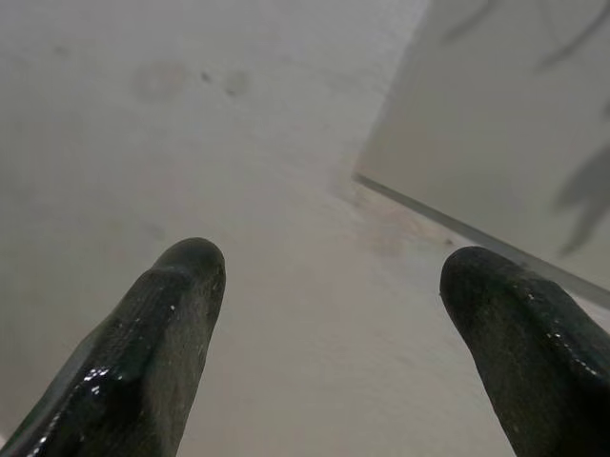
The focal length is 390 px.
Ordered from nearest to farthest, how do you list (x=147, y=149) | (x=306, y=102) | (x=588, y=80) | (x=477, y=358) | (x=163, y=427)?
(x=163, y=427), (x=477, y=358), (x=588, y=80), (x=306, y=102), (x=147, y=149)

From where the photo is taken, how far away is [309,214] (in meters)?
0.344

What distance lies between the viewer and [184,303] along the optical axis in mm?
72

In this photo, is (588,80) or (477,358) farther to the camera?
(588,80)

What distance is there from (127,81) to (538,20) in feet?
1.280

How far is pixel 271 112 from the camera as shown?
0.347m

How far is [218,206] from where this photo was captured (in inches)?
15.35

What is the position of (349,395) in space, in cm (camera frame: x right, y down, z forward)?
(3.5, 15.5, 35.2)

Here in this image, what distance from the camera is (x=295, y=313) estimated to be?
36.6 cm

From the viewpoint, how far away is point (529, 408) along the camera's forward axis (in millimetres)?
69

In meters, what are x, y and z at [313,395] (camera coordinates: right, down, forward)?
(0.002, 0.163, 0.371)

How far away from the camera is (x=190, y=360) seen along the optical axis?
0.078 meters

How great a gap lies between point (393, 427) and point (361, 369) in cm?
5.5

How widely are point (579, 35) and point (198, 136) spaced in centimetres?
31.7

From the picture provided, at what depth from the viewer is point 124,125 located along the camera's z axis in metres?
0.436

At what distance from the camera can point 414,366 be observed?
1.048ft

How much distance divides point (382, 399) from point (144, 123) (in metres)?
0.369

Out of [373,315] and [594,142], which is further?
[373,315]

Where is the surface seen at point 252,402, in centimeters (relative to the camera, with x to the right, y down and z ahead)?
(-6.2, 18.6, 40.7)

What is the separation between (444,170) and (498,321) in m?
0.223

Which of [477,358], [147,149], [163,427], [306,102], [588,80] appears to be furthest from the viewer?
[147,149]

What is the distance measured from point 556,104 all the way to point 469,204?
0.268ft
